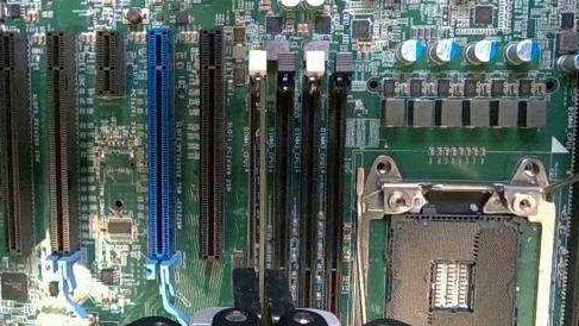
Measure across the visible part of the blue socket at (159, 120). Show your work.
Actual span ≈ 9.0 cm
Opposite edges: (159, 29), (161, 262)
Span in the image = √((161 - 159)² + (262 - 29)²) = 233 px
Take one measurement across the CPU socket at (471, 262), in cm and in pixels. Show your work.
Actual span ≈ 7.6 cm
Opposite edges: (357, 258), (550, 266)
Span in the image = √((550 - 357)² + (266 - 258)²) = 193 px
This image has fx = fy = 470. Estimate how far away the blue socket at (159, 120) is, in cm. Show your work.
Depth = focal length · actual span / span in the image = 470 · 9.0 / 233 = 18.2 cm
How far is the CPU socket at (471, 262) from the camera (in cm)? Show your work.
Depth = focal length · actual span / span in the image = 470 · 7.6 / 193 = 18.5 cm
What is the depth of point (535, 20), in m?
0.175
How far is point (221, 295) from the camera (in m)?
0.194
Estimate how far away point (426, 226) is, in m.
0.183
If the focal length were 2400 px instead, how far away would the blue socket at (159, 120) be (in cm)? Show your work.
Depth = focal length · actual span / span in the image = 2400 · 9.0 / 233 = 92.7 cm
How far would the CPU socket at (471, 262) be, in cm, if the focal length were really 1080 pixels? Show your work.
Depth = focal length · actual span / span in the image = 1080 · 7.6 / 193 = 42.5 cm
